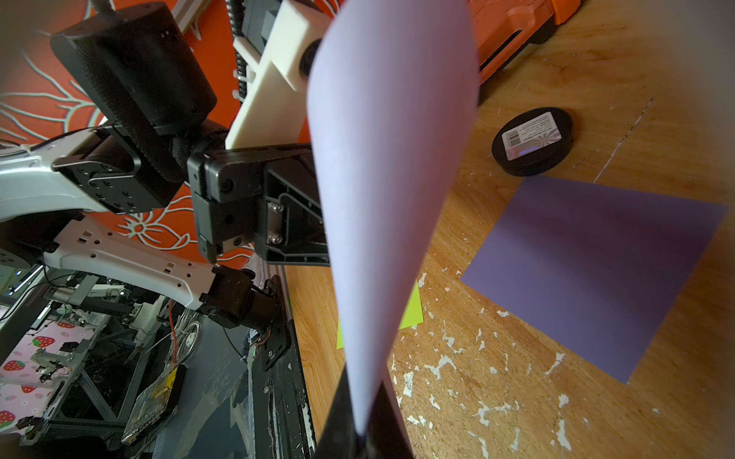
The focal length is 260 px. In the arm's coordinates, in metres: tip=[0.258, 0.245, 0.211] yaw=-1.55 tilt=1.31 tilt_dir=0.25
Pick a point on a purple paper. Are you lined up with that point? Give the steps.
Purple paper: at (588, 255)
Where the gripper would land if lowered vertically: (521, 434)
Error right in the image ≈ 0.103 m
Error up in the image ≈ 0.113 m
Image right, in the arm's axes = (cos(yaw), sin(yaw)) = (cos(-1.55), sin(-1.55)) = (0.021, -1.000)
Image up, in the arm's axes = (-sin(yaw), cos(yaw)) = (1.000, 0.021)
Move = error right × image right + error up × image up = 0.103 × (0.021, -1.000) + 0.113 × (1.000, 0.021) = (0.115, -0.101) m
New position = tip + move = (0.258, 0.245) + (0.115, -0.101) = (0.373, 0.144) m
Distance to move = √(0.115² + (-0.101)²) = 0.153 m
Lined up (within 0.02 m)? 0.153 ≥ 0.02, so no
